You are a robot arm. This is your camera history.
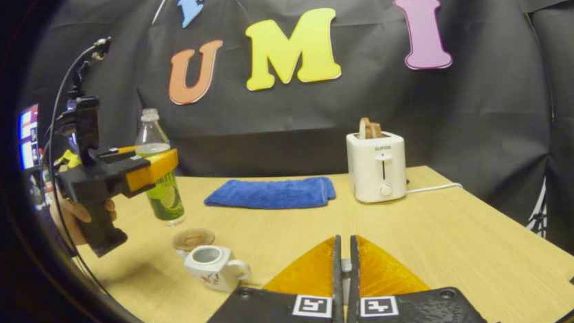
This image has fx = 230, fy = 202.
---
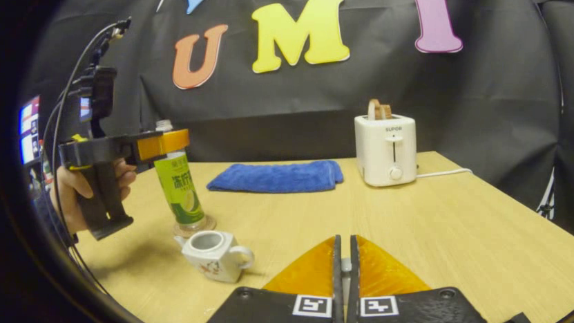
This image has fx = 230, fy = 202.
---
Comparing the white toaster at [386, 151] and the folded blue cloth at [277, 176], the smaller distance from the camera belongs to the white toaster.
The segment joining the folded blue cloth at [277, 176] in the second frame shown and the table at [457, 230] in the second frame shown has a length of 474 mm.
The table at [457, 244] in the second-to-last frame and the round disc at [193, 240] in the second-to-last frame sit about 486 mm from each other.
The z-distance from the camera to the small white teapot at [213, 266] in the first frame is 241 mm.
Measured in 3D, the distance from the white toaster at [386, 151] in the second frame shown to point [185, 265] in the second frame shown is 463 mm.
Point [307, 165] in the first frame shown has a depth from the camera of 835 mm.
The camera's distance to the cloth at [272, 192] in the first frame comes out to 651 mm.
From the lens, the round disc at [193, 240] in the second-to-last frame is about 416 mm away.
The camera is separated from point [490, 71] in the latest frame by 438 mm.
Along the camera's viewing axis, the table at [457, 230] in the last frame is 252 mm out.
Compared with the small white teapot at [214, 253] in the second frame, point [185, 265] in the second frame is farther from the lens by 56 mm.
